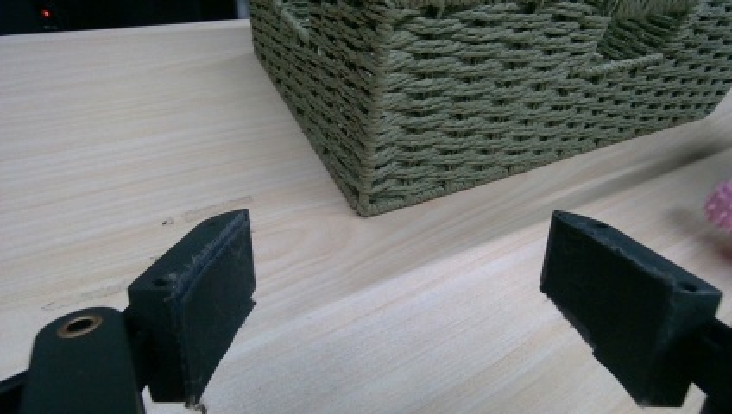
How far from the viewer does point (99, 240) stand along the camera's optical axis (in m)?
0.20

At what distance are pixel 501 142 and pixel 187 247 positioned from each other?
0.22m

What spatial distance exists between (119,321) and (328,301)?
13.1cm

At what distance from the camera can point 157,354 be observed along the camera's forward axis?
0.07m

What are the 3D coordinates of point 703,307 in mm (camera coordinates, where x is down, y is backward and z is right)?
(18, -67, 61)

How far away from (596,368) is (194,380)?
18.0 centimetres

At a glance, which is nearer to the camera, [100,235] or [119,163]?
[100,235]

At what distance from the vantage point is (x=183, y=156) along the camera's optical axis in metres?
0.26

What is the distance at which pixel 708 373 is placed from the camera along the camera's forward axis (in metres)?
0.07

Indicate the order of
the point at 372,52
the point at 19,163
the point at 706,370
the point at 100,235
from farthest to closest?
the point at 19,163, the point at 100,235, the point at 372,52, the point at 706,370

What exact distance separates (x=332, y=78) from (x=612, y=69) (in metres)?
0.19

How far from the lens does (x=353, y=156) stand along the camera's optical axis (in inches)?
8.62

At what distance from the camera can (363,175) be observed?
0.21 meters

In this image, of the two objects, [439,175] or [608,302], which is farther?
[439,175]

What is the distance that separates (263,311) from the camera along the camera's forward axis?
0.597 ft

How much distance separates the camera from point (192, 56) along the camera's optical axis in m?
0.36

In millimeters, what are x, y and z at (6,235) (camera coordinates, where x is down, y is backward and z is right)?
(15, -200, -194)

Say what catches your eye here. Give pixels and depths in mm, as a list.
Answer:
- pink toy (720, 206): 228 mm
- basket (482, 85): 209 mm
